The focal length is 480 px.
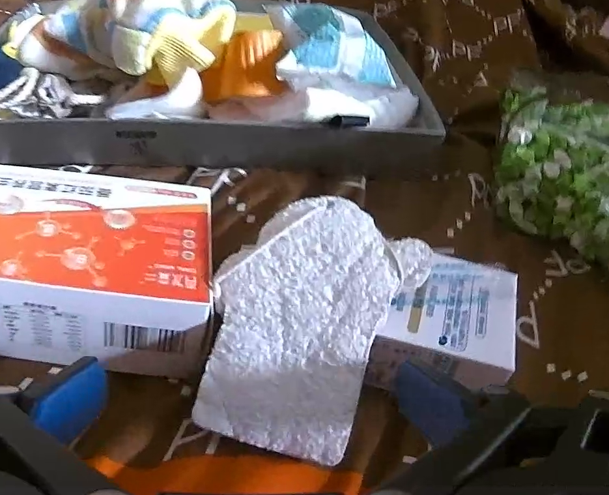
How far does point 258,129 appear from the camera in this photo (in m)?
0.26

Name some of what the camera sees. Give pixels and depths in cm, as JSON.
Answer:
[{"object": "small white-blue box", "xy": [452, 314], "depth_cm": 17.9}, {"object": "white textured cloth", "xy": [297, 327], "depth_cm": 16.1}, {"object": "orange-and-white box", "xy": [55, 263], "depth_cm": 15.3}]

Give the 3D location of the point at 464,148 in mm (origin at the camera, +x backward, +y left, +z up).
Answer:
(-299, -105, 64)

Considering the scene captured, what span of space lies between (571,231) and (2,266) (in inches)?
10.92

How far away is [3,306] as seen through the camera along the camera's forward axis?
14.6 centimetres

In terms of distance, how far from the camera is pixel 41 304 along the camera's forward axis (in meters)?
0.15

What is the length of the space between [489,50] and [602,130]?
0.732 ft

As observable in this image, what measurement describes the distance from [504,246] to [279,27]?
0.19 metres

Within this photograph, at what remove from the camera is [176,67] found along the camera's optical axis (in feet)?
0.83

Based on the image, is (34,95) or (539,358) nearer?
(539,358)

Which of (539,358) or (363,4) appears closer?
(539,358)

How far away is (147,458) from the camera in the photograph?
150 millimetres

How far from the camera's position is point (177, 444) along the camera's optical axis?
0.15 meters

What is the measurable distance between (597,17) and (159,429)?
2.297 feet

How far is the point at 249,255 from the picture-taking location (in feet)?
0.57

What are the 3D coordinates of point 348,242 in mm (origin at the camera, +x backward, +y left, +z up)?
(-176, -16, 2)

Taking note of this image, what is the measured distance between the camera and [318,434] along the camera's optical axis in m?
0.15

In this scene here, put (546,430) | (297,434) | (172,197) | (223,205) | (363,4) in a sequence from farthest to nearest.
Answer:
1. (363,4)
2. (223,205)
3. (172,197)
4. (297,434)
5. (546,430)
